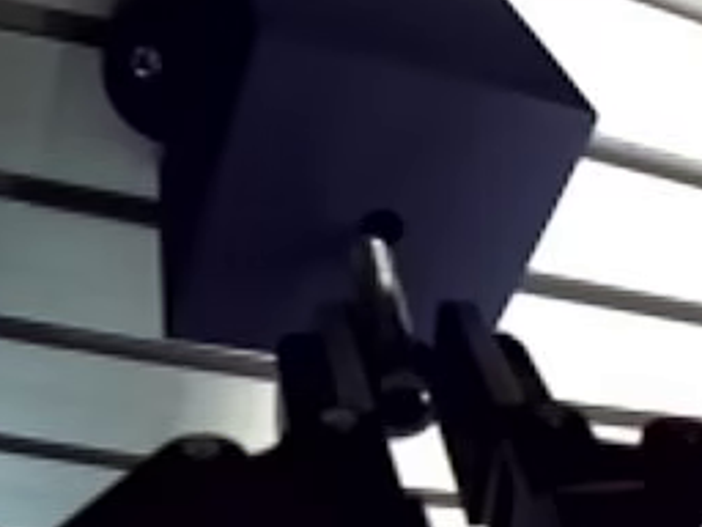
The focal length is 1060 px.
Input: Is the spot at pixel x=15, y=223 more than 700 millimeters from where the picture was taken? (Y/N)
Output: N
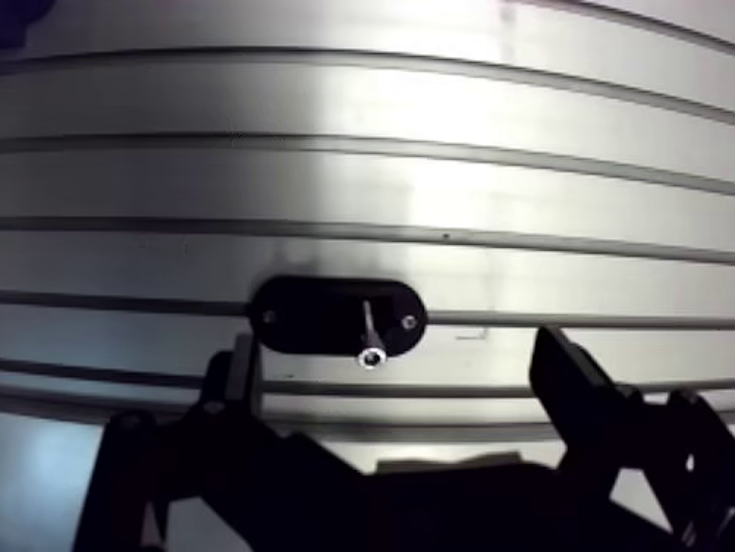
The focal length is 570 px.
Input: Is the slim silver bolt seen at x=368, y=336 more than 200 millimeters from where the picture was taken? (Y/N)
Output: Y
